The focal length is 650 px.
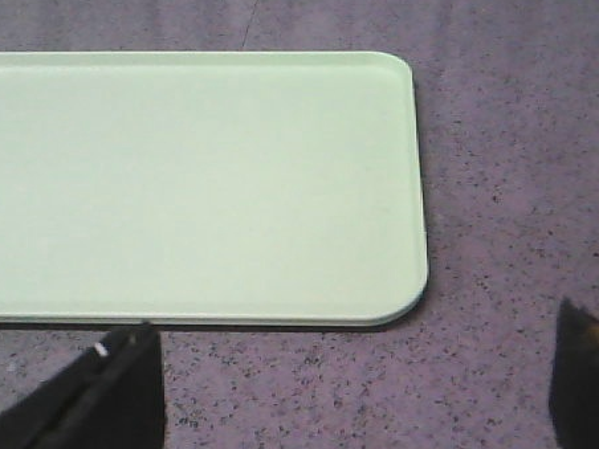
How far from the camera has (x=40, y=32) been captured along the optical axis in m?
0.590

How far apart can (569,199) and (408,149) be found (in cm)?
10.4

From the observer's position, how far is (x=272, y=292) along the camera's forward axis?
34.4 cm

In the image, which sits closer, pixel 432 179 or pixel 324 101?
pixel 432 179

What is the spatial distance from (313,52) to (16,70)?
0.236 m

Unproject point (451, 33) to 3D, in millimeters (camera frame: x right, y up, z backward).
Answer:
(129, 163, -544)

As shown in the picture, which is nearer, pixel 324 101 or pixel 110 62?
pixel 324 101

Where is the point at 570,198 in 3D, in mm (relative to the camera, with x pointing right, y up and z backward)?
(162, 16, -383)

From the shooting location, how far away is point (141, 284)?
0.355m

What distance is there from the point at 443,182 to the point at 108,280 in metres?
0.204

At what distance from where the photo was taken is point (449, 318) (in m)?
0.326

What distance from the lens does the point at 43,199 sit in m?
0.409

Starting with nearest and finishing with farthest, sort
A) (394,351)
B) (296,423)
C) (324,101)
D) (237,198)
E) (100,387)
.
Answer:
(100,387) → (296,423) → (394,351) → (237,198) → (324,101)

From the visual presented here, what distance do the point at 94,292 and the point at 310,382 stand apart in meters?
0.127

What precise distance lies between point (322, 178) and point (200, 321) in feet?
0.422

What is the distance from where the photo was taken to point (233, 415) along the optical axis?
0.977 feet

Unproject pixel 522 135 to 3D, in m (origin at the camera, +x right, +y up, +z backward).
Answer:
(0.151, 0.060, -0.431)

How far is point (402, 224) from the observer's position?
1.226ft

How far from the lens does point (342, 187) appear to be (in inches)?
15.79

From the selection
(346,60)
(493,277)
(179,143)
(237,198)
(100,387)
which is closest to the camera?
(100,387)

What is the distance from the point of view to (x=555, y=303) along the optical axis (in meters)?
0.327

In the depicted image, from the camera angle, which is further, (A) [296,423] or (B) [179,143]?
(B) [179,143]

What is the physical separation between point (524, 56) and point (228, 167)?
0.856ft
